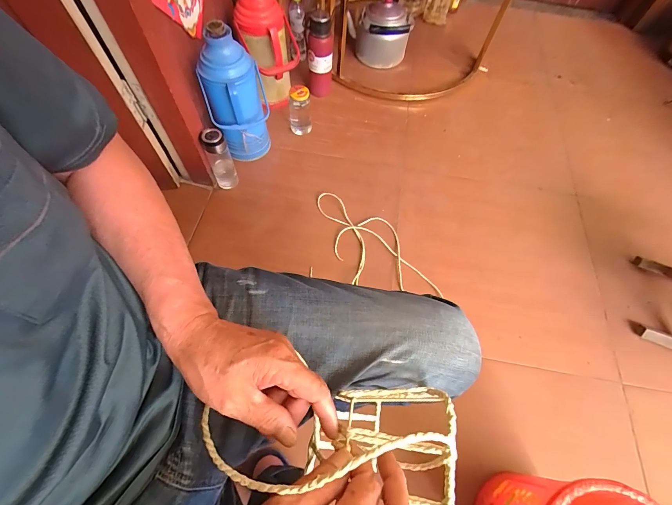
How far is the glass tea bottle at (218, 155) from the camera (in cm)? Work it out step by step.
Opposite edges: (207, 128), (231, 188)
Actual size ≈ 19.2 cm
Apparent size = sqrt((231 - 207)^2 + (188 - 128)^2) = 65 px
Focal length ≈ 310 px
Distance from the camera = focal length * actual size / apparent size = 310 * 19.2 / 65 = 91.6 cm
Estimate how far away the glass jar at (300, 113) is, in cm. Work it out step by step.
Opposite edges: (298, 85), (301, 135)
Actual size ≈ 17.1 cm
Apparent size = sqrt((301 - 298)^2 + (135 - 85)^2) = 50 px
Distance from the camera = focal length * actual size / apparent size = 310 * 17.1 / 50 = 106.0 cm
